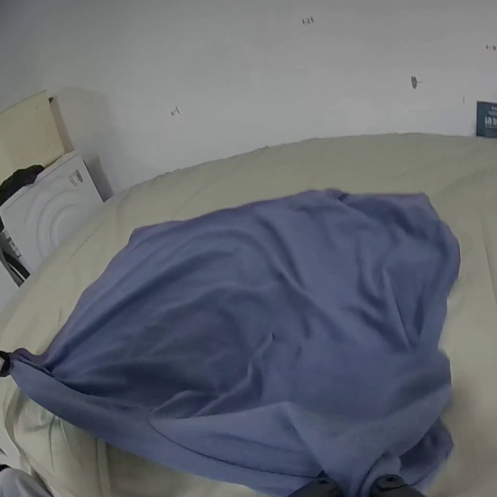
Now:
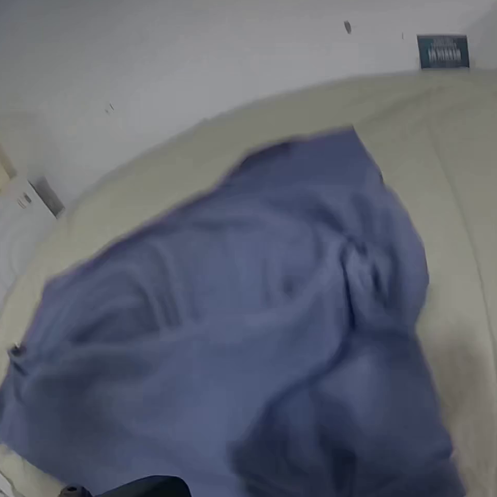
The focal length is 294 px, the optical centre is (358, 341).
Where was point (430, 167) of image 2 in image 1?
[478, 260]
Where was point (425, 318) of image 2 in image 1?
[457, 406]
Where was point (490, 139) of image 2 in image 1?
out of view
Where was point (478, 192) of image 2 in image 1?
out of view
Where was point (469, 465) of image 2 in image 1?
out of view
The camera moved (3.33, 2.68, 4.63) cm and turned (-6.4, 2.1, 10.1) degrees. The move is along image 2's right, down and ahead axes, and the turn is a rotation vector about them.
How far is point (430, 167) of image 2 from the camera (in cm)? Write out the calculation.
In image 1: (478, 260)
Lens distortion: too large to triangulate
Estimated depth ≈ 26.3 cm
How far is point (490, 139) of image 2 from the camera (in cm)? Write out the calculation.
In image 1: out of view, so can't triangulate
Estimated depth ≈ 28.2 cm
